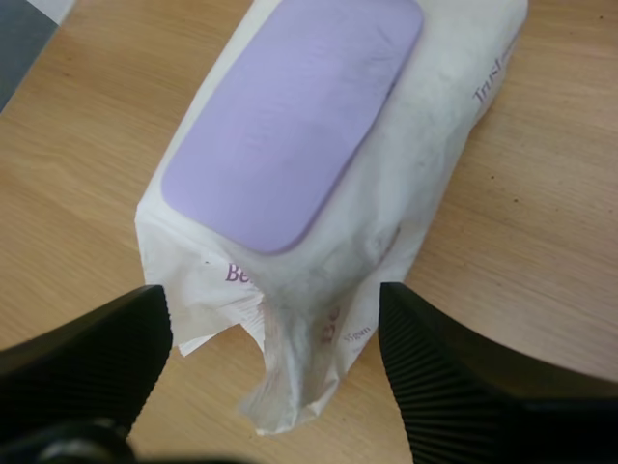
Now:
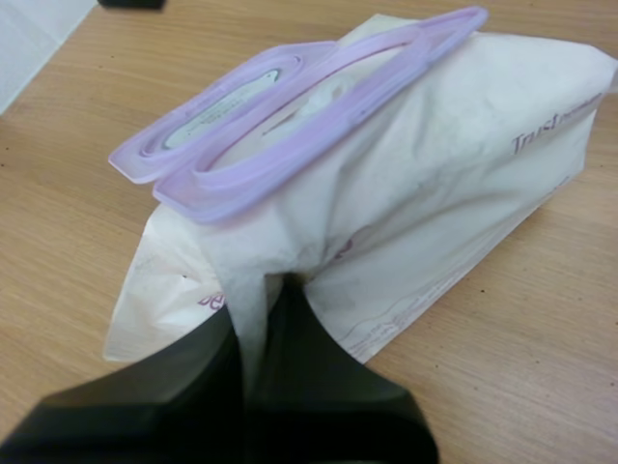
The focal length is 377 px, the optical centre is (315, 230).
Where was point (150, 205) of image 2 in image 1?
hidden
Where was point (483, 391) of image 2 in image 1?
[505, 287]
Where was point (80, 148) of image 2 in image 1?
[136, 58]
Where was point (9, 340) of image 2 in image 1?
[91, 230]
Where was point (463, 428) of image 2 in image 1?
[484, 316]
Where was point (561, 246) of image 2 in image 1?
[601, 161]
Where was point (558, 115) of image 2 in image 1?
moved
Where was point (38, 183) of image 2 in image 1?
[100, 92]
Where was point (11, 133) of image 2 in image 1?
[70, 44]
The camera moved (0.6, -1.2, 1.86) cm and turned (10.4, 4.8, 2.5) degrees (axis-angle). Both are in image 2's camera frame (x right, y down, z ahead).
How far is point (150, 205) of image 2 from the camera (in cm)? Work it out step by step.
Match in image 1: hidden, so can't triangulate
Depth: about 22.9 cm
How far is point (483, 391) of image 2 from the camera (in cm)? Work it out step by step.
Match in image 1: (505, 287)
Lens distortion: small
Without the rotation = (505, 287) rotated by (-10.4, -4.8, -2.5) degrees = (478, 348)
Shift in y = 348 - 391 = -43 px
Pixels from centre = 348 - 230 = 118 px
Depth = (focal length * move down - pixels from centre * move ahead) / shift = (377 * (-1.2) - 118 * 1.86) / (-43) = (-452.4 - 219.48) / (-43) = -671.88 / (-43) = 15.6 cm
